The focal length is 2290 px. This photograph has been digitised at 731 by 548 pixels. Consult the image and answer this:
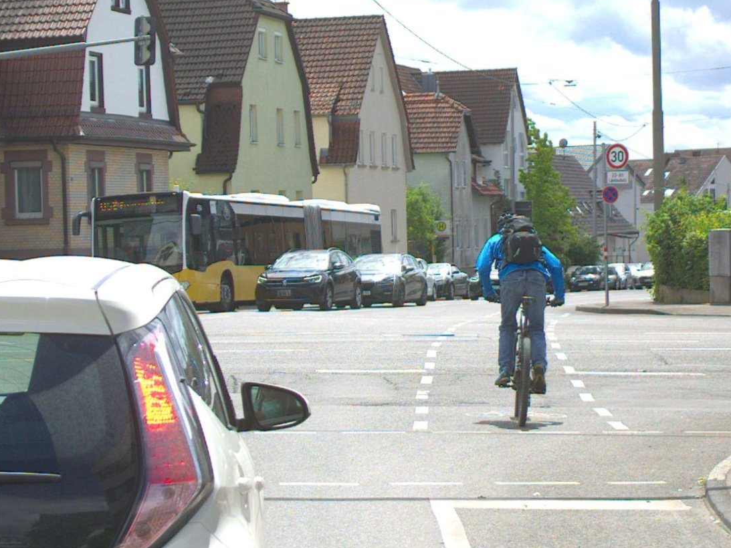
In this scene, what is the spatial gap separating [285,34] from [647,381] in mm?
54314

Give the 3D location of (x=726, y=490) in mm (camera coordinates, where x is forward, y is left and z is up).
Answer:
(14008, -2200, -1315)

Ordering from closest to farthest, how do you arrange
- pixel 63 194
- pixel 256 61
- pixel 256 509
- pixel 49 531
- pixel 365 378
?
1. pixel 49 531
2. pixel 256 509
3. pixel 365 378
4. pixel 63 194
5. pixel 256 61

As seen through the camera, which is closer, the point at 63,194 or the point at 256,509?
the point at 256,509

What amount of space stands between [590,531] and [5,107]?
2006 inches

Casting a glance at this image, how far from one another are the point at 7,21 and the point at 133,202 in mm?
11686

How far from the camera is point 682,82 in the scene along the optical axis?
2272 inches

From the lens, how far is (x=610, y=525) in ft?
41.1

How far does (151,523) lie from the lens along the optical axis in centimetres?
486

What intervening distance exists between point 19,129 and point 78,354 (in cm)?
5725

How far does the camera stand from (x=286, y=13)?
7819 cm

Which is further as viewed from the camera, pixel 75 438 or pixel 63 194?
pixel 63 194

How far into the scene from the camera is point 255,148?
75001 millimetres

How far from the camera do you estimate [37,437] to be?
489cm

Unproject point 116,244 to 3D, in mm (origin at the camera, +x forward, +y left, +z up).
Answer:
(54406, 5915, 695)

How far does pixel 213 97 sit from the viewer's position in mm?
75032

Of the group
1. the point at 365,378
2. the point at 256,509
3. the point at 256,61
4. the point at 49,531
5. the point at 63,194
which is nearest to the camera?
the point at 49,531

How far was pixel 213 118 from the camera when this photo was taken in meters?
75.1

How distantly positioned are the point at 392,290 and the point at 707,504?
147 feet

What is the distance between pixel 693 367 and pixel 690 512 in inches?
567

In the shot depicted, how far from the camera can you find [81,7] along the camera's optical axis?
207 ft

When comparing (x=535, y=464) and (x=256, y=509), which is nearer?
(x=256, y=509)

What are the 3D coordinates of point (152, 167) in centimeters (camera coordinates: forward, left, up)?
(6631, 619, 307)
